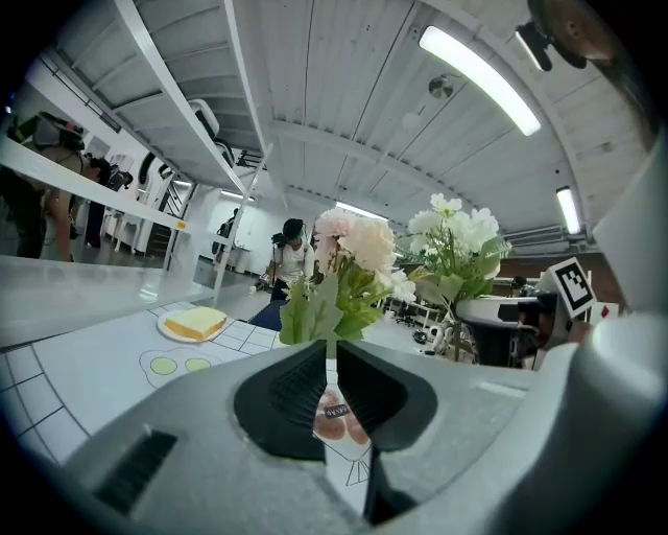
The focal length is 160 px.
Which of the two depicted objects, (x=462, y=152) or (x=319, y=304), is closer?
(x=319, y=304)

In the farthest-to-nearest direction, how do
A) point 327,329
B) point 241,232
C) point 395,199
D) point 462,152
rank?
point 241,232 → point 395,199 → point 462,152 → point 327,329

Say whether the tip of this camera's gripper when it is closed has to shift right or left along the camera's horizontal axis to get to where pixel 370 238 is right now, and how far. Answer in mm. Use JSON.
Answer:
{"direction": "right", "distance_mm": 21}

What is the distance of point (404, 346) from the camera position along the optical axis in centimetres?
285.3

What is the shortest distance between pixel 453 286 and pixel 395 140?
229.6 cm

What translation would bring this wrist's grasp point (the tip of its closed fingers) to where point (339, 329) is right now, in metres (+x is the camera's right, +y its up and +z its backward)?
(-0.003, -0.003, -0.020)

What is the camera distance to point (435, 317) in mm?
4593

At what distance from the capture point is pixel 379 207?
143.83 inches

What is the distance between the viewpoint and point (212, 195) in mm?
1193

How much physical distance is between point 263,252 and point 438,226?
15.446 feet

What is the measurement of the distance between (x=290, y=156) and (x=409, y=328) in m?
5.40

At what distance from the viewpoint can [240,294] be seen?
2925mm

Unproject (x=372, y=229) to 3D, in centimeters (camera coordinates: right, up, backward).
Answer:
(3.1, 2.8, -12.3)

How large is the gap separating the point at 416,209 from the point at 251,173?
3.29 meters

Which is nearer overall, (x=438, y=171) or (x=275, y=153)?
(x=438, y=171)

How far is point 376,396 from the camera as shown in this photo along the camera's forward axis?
0.07m

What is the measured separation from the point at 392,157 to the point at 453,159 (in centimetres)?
87.6

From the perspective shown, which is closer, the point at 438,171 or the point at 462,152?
the point at 462,152

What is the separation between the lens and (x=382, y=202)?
11.081ft

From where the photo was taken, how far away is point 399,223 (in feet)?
13.51

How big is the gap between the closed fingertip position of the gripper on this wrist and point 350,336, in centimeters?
2.4

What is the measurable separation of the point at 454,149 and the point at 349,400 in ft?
8.59

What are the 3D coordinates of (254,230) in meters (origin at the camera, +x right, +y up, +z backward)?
(-2.328, 0.986, -4.283)

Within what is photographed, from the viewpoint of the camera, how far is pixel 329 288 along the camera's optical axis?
0.420ft

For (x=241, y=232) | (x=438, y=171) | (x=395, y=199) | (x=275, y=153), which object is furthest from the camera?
(x=241, y=232)

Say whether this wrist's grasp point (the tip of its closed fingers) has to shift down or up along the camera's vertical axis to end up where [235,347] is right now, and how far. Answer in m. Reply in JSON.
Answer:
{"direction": "down", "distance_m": 0.144}

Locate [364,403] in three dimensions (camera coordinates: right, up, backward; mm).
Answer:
(19, -84, -75)
